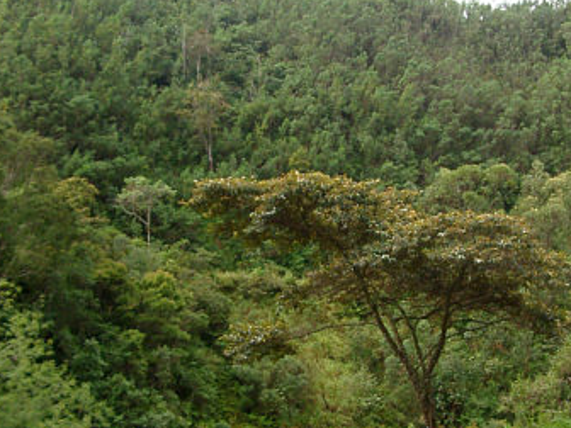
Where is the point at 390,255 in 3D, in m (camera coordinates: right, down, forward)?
(2.10, 0.84, 14.77)

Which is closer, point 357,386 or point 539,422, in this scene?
point 539,422

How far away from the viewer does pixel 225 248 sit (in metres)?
47.1

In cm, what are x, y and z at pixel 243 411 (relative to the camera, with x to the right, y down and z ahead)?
(-178, 864, 3257)

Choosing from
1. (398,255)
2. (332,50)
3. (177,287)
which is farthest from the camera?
(332,50)

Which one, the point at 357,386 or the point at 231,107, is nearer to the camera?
the point at 357,386

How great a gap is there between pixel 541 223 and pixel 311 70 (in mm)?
30000

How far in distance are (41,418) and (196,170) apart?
124 feet

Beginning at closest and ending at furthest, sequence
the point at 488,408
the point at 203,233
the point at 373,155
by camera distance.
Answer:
1. the point at 488,408
2. the point at 203,233
3. the point at 373,155

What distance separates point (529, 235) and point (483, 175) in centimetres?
3474

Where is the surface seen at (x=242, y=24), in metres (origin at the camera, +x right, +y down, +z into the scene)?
(-3.97, -17.76, 70.57)

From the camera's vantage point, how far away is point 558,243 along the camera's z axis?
41.7 m

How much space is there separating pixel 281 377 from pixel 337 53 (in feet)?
138

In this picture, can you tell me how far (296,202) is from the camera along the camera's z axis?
15.3m

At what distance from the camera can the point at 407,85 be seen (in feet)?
208

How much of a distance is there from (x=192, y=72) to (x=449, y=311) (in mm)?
51197

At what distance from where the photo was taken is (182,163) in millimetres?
56200

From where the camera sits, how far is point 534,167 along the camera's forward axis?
163 feet

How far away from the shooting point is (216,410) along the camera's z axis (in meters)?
31.3

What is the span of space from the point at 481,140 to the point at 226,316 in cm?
3249

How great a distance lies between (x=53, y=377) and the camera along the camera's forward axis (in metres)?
18.7

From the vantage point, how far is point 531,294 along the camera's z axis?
16762mm

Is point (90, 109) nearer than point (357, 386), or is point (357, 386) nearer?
point (357, 386)
